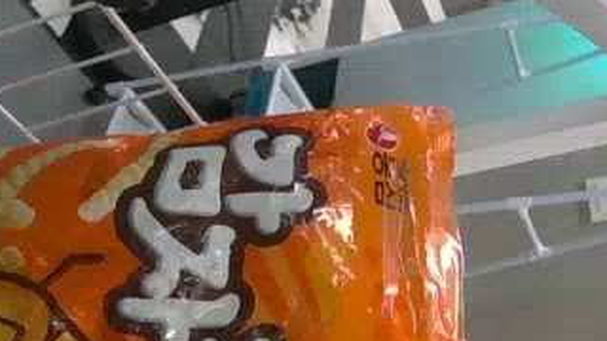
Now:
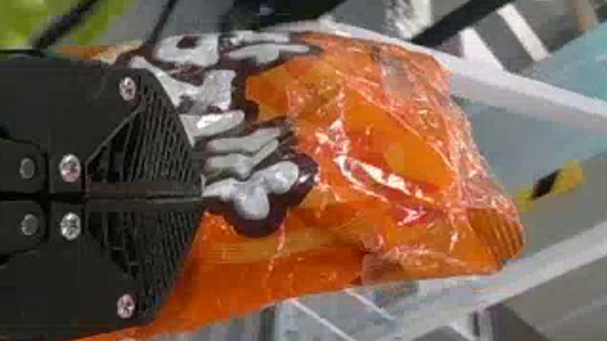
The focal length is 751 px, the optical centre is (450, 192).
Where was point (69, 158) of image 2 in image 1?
moved
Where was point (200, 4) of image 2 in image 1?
out of view
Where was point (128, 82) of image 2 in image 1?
moved
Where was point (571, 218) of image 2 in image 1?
hidden
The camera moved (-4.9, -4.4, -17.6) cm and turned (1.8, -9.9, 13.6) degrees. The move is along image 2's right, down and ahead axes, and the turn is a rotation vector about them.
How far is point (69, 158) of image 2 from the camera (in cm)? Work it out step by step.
In image 1: it moved, so can't triangulate
Depth by eye ~ 13.2 cm
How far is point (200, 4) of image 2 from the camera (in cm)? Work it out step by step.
In image 1: out of view, so can't triangulate
Depth by eye ~ 227.3 cm
